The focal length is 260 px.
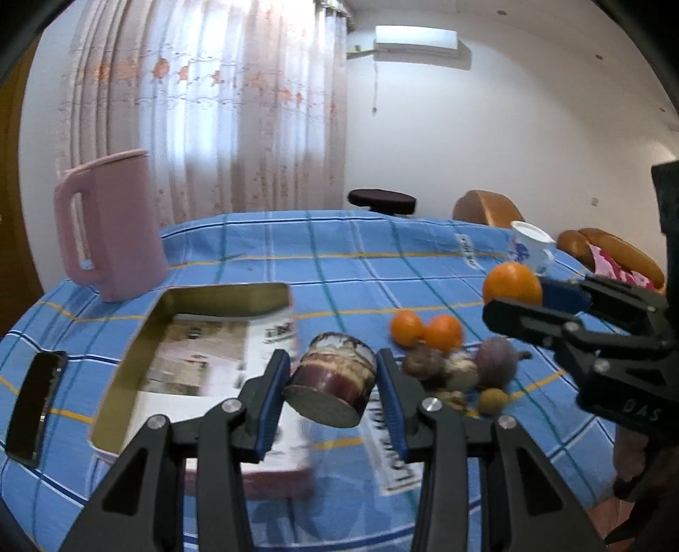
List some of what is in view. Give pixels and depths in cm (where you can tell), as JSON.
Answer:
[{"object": "brown-and-cream cut fruit", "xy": [332, 378], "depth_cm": 9.3}, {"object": "phone", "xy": [34, 403]}, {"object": "open pink tin", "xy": [271, 475], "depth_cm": 10.5}, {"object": "jug", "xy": [114, 224], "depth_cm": 25.6}, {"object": "mug", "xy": [528, 246], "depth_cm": 40.1}]

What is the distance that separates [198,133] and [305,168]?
107.2 centimetres

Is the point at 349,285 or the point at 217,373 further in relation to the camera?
the point at 349,285

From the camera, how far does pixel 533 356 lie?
23.7cm

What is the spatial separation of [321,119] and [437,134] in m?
1.116

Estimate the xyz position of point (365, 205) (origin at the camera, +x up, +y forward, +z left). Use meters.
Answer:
(0.702, 2.063, -0.272)

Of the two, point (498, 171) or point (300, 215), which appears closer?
point (300, 215)

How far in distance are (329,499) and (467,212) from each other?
186.7 cm

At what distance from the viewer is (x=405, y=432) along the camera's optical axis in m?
0.071

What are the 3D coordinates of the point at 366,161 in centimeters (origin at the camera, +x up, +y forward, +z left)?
(130.0, 237.0, -34.7)

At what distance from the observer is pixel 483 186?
2.083 metres

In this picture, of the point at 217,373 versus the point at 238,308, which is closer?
the point at 217,373

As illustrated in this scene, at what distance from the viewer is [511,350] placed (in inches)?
7.50

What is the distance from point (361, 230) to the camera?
463 millimetres

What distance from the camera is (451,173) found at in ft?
7.062

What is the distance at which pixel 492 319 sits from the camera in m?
0.110

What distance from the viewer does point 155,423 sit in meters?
0.061

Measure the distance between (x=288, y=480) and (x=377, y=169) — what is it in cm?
266.5
